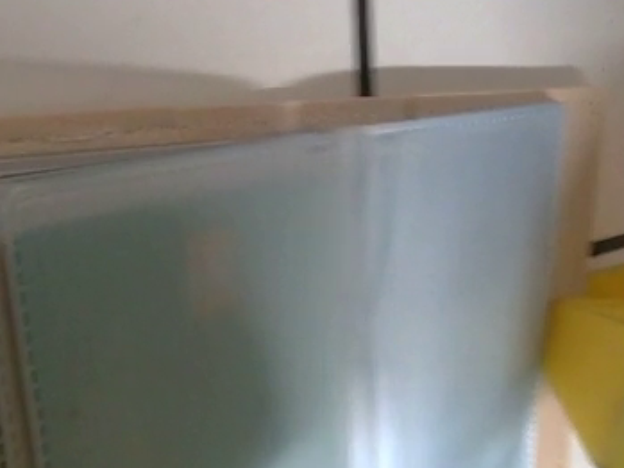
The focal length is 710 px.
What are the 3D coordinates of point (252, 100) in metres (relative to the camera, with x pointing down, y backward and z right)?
(-0.021, -0.114, -0.010)

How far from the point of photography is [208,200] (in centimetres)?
9.3

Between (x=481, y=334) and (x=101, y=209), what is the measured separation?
8.7 cm

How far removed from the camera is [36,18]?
92mm

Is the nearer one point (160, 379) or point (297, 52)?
point (160, 379)

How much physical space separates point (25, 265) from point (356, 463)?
70 mm

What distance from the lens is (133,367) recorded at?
0.086m

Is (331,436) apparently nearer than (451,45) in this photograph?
Yes

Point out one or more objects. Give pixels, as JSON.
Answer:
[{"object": "clear plastic sleeves", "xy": [408, 343]}]

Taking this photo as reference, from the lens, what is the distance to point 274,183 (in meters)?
0.101

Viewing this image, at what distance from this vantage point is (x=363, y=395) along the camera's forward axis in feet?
0.395

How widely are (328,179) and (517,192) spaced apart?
52 millimetres

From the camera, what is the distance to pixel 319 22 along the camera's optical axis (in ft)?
0.391

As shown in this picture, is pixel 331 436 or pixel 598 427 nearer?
pixel 331 436

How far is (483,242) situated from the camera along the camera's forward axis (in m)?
0.138

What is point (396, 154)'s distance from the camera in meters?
0.118

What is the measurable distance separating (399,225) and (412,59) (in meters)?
0.032

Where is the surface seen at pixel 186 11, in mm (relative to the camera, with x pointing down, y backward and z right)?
(-33, -105, -19)
